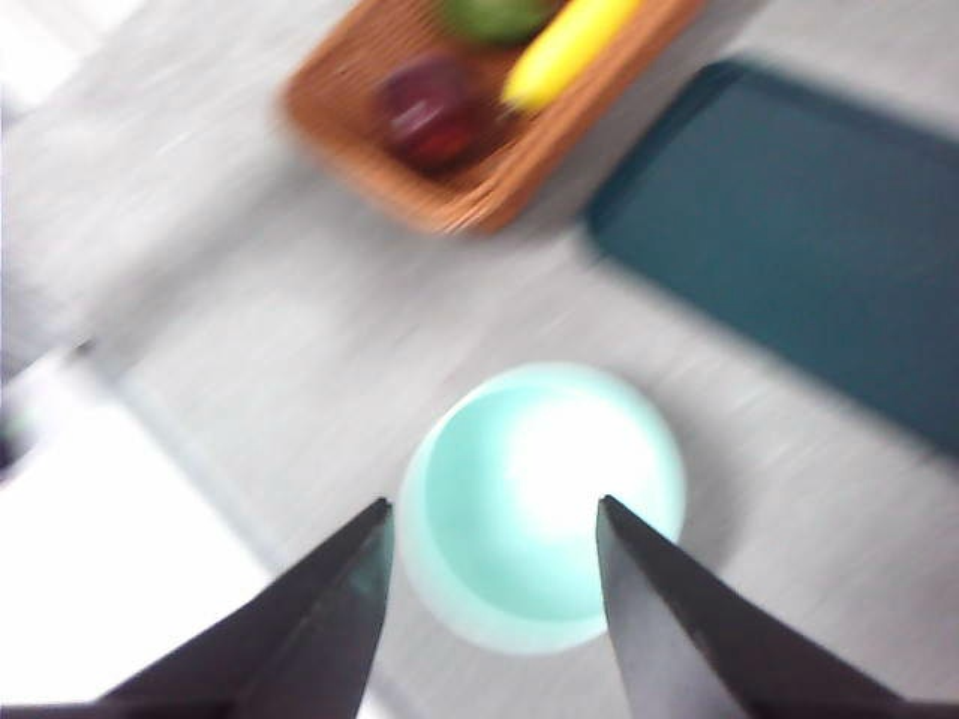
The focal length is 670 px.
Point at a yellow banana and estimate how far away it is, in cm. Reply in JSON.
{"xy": [585, 26], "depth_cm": 39.3}
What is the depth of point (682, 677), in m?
0.08
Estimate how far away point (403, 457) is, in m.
0.38
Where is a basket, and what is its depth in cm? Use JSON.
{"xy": [327, 98], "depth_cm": 44.9}
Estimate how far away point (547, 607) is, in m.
0.32
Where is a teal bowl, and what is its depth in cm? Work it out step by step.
Pixel: (511, 472)
Opposite edges: (445, 622), (630, 387)
Apparent span = √((630 − 445)² + (622 − 387)²) = 299 px
Physical span ≈ 15.4 cm
Depth = focal length × physical span ÷ apparent span = 670 × 15.4 ÷ 299 = 34.5 cm
